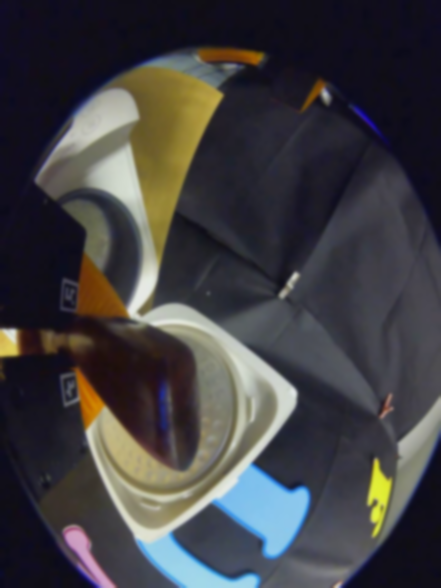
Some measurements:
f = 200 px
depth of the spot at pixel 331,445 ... 21 cm
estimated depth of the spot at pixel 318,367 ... 30 cm
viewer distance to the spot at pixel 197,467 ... 11 cm
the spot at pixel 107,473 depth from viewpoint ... 10 cm
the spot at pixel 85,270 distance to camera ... 8 cm
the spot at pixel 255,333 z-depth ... 33 cm
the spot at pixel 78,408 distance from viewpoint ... 5 cm
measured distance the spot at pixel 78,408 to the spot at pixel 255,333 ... 32 cm
